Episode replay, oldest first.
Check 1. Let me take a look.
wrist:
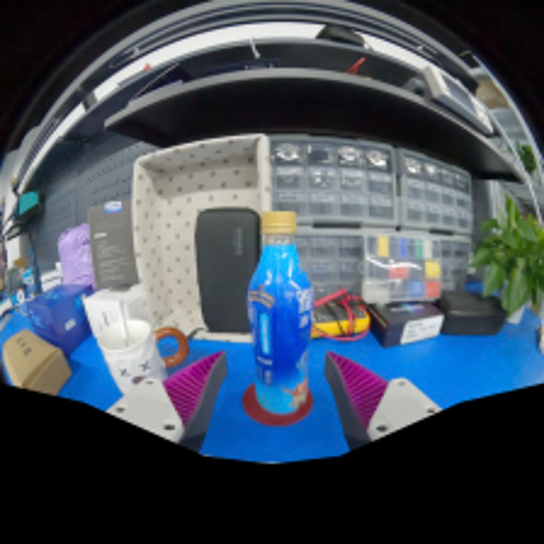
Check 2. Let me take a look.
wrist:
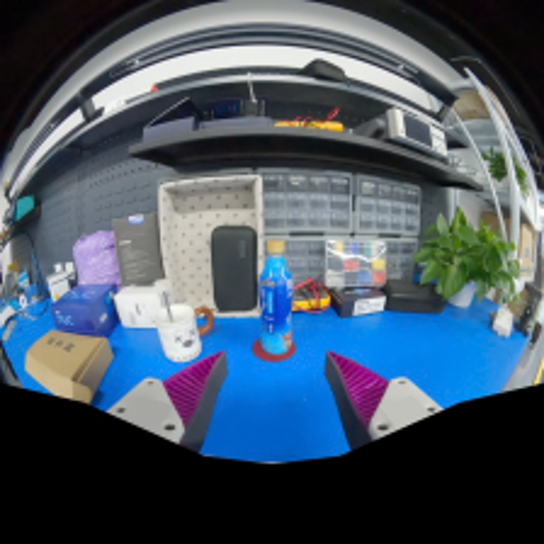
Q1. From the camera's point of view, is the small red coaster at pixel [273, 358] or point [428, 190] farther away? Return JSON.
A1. {"estimate": "point [428, 190]"}

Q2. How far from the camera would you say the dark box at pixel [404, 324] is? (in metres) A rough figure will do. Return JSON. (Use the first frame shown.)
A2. {"estimate_m": 0.31}

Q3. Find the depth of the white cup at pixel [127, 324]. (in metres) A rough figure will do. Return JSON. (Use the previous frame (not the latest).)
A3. {"estimate_m": 0.25}

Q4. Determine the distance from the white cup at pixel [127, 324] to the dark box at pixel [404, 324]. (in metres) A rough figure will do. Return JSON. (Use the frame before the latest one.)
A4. {"estimate_m": 0.44}

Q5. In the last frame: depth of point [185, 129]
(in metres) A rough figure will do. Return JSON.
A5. {"estimate_m": 0.41}

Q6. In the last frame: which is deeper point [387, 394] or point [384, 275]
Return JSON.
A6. {"estimate": "point [384, 275]"}

